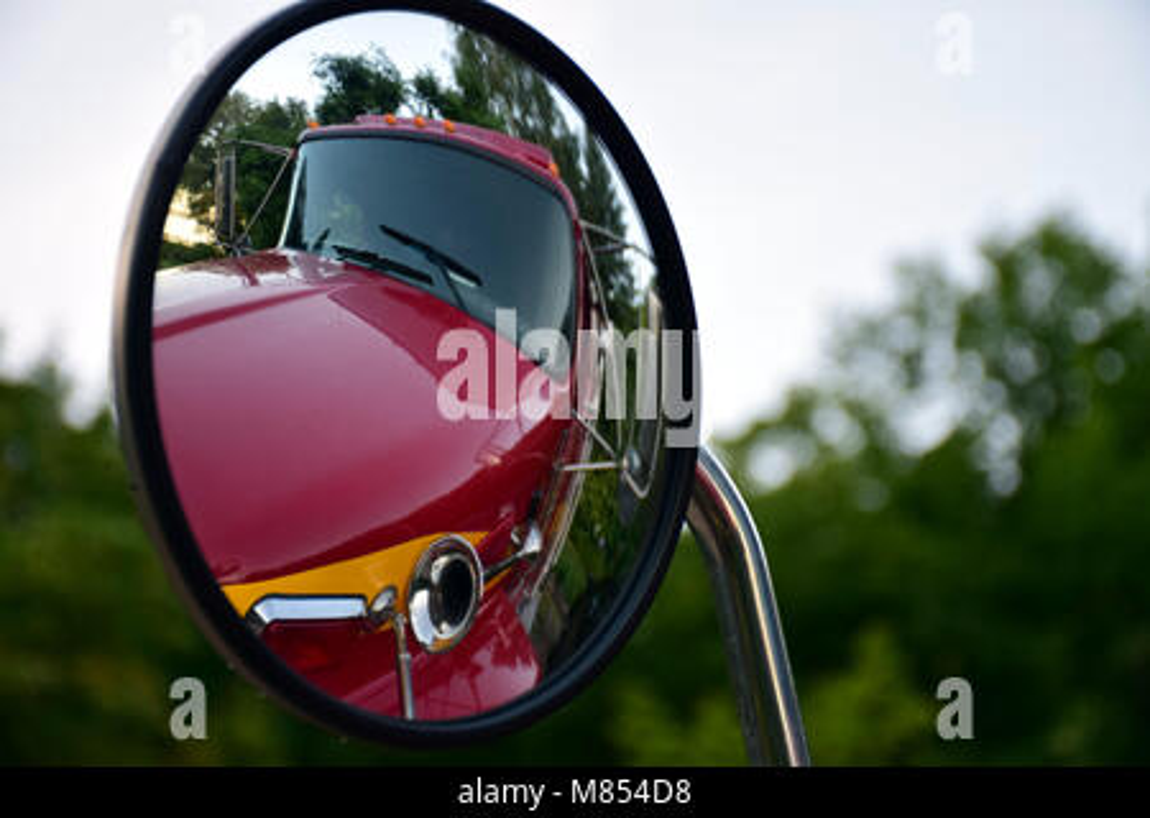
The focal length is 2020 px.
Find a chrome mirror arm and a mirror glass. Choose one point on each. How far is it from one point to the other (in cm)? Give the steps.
Chrome mirror arm: at (747, 617), depth ≈ 59.9 cm
Mirror glass: at (410, 366), depth ≈ 55.1 cm
Difference across the image ≈ 12.1 cm
Depth difference = 59.9 - 55.1 = 4.8 cm
Straight-line distance = √(difference across the image² + depth difference²) = √(12.1² + 4.8²) = 13.0 cm
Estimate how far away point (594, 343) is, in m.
0.603
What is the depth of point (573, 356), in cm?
59.3
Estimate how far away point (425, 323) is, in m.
0.566
